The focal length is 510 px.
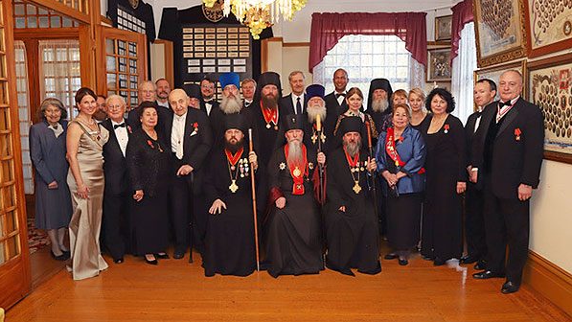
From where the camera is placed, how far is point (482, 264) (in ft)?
15.7

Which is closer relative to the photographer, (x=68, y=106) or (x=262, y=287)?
(x=262, y=287)

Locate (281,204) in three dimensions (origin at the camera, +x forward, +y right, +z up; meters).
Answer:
(4.73, -0.04, -0.40)

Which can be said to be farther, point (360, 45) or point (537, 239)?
point (360, 45)

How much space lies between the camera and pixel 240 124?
4.80 meters

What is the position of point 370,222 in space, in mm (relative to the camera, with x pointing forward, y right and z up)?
(4778, 790, -579)

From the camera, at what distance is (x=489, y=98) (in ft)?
15.7

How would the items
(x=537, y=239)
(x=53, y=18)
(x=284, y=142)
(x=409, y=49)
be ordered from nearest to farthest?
(x=537, y=239) < (x=284, y=142) < (x=53, y=18) < (x=409, y=49)

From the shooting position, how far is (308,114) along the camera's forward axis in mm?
5301

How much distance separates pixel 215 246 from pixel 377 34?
504 cm

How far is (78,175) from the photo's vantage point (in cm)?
448

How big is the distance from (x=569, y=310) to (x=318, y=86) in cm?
351

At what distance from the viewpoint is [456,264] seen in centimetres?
493

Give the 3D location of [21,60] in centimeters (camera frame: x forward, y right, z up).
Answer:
(720, -374, 141)

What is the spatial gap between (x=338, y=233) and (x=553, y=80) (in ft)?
7.23

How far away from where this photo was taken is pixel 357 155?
4.89 meters

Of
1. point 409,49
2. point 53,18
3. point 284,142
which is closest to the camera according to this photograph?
point 284,142

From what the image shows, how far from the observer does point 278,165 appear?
487cm

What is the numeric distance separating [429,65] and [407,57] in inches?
15.2

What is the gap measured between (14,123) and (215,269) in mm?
2090

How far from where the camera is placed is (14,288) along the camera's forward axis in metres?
4.00

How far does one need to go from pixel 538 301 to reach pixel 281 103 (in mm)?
3151

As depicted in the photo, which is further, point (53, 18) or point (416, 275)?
point (53, 18)
